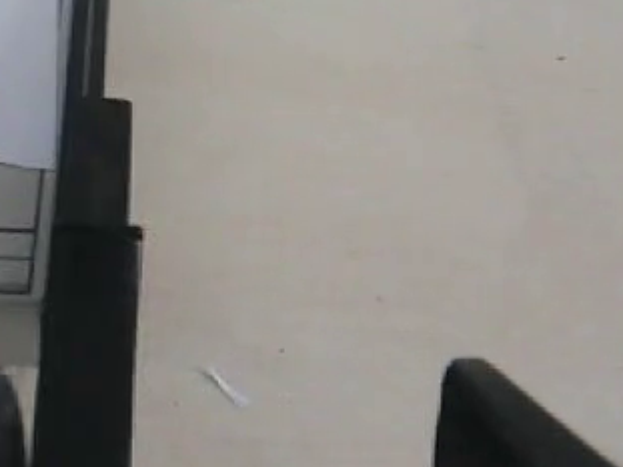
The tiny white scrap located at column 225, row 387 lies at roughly 10.9 in from the camera.
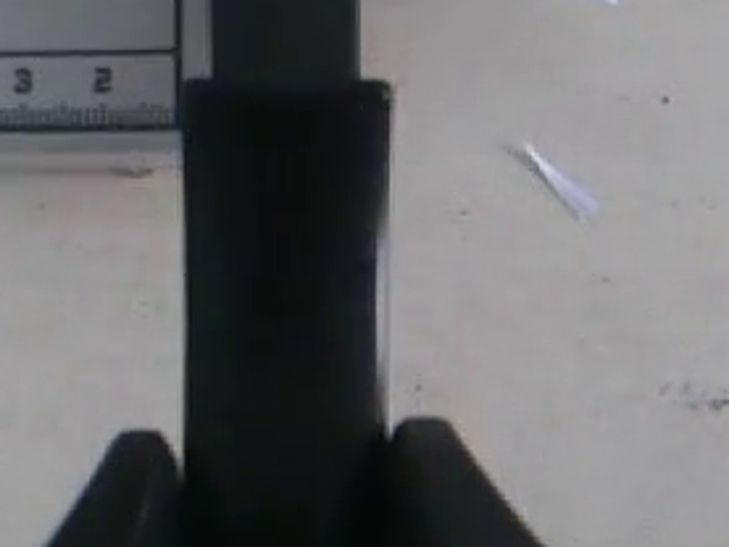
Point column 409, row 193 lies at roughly 7.7 in from the camera.
